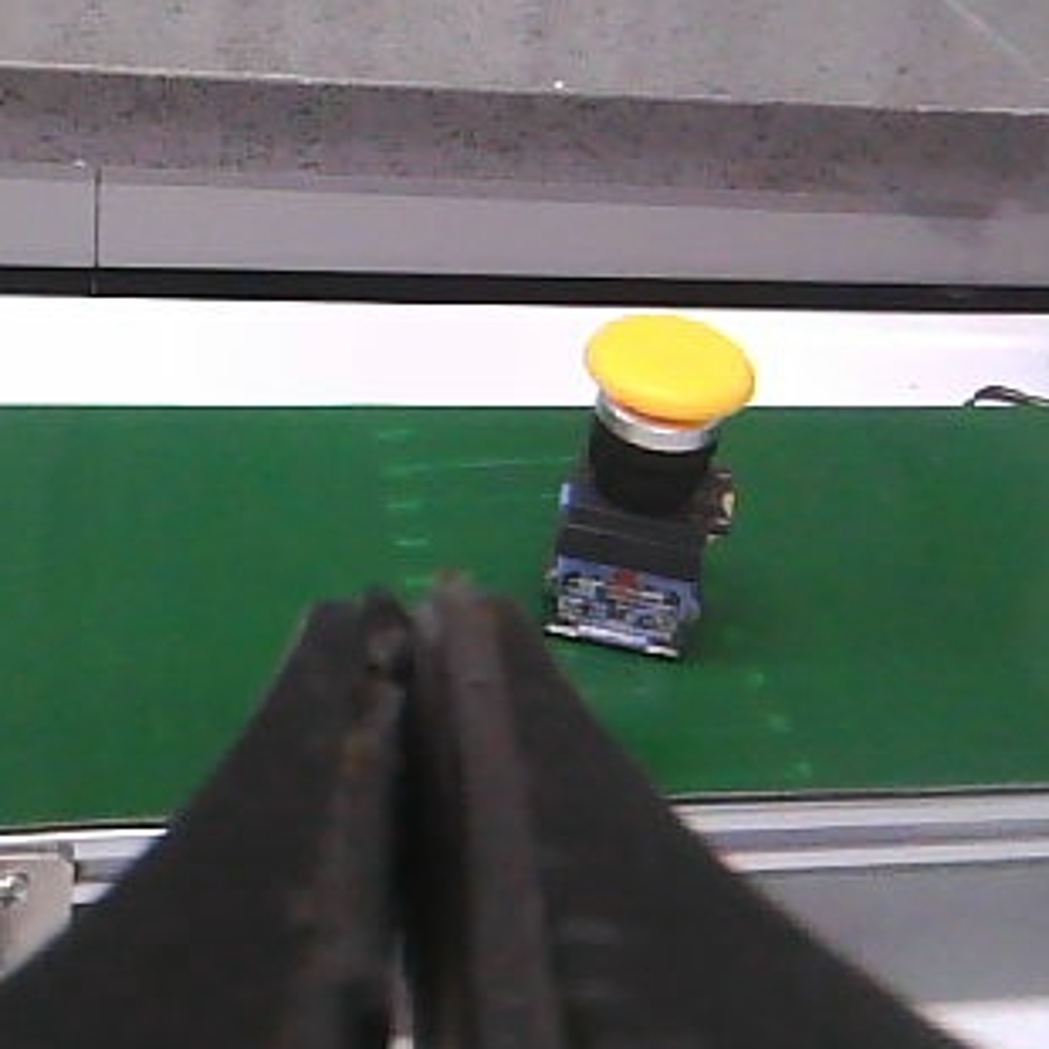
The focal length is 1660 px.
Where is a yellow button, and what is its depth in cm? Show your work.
Position in the image: (664, 367)
Edges: (590, 370), (752, 370)
Apparent size = 752 − 590 = 162 px
Actual size ≈ 3.7 cm
Depth = focal length × actual size ÷ apparent size = 1660 × 3.7 ÷ 162 = 37.9 cm
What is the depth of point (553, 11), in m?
0.693
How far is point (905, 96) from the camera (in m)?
0.651
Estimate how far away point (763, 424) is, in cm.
48.2
